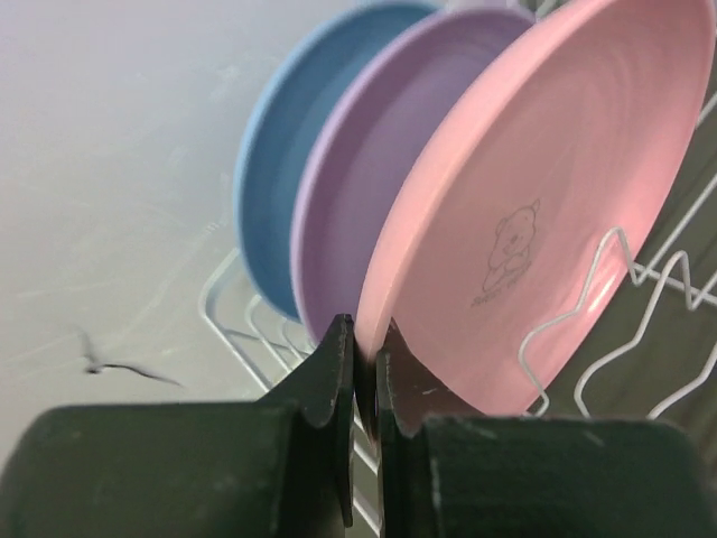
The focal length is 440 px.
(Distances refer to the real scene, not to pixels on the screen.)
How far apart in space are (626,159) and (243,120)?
22.1cm

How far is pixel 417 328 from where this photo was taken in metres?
0.155

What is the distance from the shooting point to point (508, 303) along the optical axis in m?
0.196

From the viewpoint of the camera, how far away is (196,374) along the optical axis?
36.1cm

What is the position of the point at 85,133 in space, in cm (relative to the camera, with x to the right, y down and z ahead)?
(-15.0, -7.3, 23.3)

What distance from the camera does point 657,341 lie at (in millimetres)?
245

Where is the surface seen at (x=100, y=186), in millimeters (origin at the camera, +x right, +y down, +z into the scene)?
(-152, -48, 250)

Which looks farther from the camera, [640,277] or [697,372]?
[640,277]

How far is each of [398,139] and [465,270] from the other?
0.243 feet

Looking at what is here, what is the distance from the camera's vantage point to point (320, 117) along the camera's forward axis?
0.244 m

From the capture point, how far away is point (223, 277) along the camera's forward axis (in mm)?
332

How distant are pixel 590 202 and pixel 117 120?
0.248 meters

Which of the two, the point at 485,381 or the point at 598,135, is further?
the point at 485,381

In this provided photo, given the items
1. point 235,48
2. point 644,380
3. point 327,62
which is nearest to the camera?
point 327,62

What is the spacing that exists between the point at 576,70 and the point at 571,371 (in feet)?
0.592

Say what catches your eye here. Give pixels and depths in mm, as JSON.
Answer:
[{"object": "blue plate", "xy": [279, 168], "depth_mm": 230}]

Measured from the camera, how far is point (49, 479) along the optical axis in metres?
0.031

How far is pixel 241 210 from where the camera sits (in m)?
0.213
